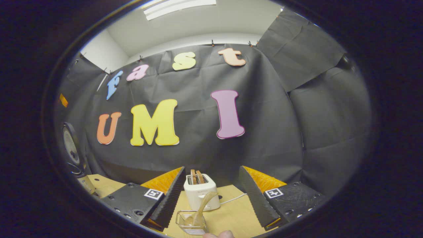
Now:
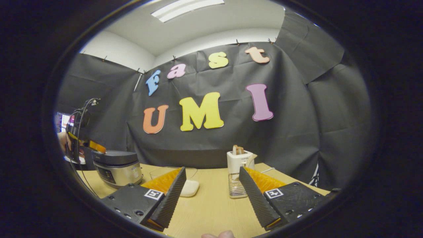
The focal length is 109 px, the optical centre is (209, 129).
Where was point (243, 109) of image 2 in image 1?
[205, 122]
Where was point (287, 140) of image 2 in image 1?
[261, 160]
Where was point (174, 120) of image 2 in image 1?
[125, 131]
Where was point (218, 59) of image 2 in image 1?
[184, 60]
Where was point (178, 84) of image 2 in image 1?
[135, 88]
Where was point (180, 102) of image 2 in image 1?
[132, 110]
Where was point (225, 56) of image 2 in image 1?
[194, 57]
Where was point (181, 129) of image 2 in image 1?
[131, 143]
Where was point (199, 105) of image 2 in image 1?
[151, 115]
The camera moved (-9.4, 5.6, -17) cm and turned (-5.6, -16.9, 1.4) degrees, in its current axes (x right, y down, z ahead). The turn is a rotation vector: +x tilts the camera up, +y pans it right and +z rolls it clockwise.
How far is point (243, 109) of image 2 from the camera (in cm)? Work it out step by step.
Match in image 1: (205, 122)
Lens distortion: small
Without the rotation = (205, 122) rotated by (5.6, 16.9, -1.4) degrees = (238, 110)
Parallax in x = 238 - 243 = -5 px, too small to triangulate
Depth ≈ 71.8 cm
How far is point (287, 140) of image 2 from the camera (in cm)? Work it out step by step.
Match in image 1: (261, 160)
Lens distortion: too large to triangulate
Depth ≈ 62.2 cm
